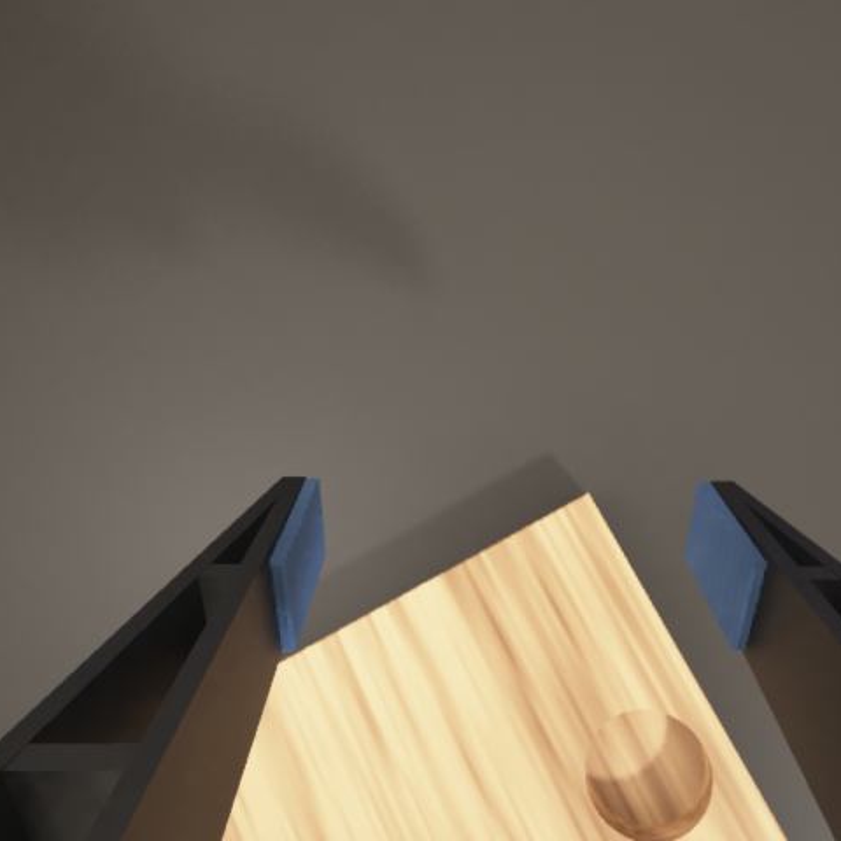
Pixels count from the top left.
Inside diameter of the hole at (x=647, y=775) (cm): 3.2
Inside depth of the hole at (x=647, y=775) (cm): 1.1
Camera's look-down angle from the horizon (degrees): 73
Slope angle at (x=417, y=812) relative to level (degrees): 0
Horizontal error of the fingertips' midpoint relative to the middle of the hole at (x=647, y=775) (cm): 6.9
